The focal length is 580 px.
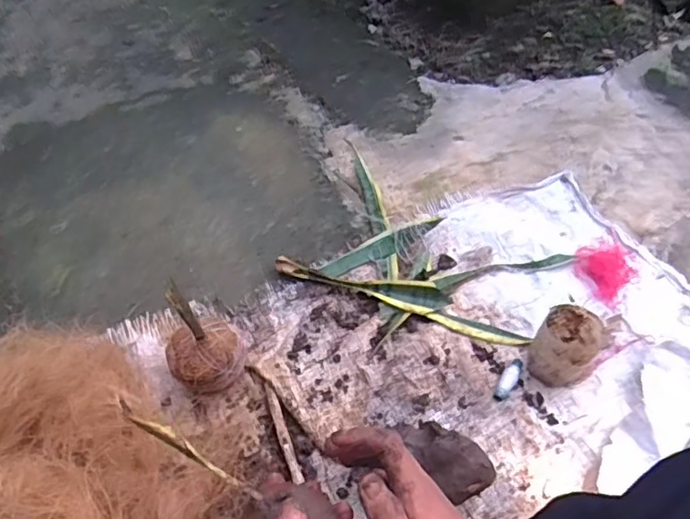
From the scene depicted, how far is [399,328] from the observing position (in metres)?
0.794

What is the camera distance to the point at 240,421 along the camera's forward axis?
72.0cm

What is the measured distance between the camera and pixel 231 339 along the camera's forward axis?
69.9cm

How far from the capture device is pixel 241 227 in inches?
36.13

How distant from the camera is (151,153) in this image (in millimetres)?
1017

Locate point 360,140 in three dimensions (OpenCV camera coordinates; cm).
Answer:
(2.8, -20.6, 100.9)

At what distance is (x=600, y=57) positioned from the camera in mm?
1176

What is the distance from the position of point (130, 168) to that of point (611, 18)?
1.038 m

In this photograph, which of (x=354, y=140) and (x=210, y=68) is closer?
(x=354, y=140)

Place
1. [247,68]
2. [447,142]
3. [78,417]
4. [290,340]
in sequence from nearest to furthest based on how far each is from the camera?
[78,417] → [290,340] → [447,142] → [247,68]

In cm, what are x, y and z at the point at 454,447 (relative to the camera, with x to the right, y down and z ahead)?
(11.4, 19.4, 60.3)

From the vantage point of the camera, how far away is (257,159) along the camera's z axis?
1.002m

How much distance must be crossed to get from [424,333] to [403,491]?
0.402 m

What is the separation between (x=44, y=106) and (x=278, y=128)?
1.474ft

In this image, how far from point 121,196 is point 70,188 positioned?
0.093 metres

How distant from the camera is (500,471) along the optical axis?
2.246 ft

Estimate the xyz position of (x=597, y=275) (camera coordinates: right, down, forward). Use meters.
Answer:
(0.355, 0.022, 0.822)

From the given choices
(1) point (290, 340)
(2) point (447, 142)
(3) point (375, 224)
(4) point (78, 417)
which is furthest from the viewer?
(2) point (447, 142)

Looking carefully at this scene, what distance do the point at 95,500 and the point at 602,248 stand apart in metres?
0.715

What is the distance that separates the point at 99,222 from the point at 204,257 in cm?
19.8

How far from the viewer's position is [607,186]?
916 mm

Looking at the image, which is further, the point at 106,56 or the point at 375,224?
the point at 106,56

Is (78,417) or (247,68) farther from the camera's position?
(247,68)
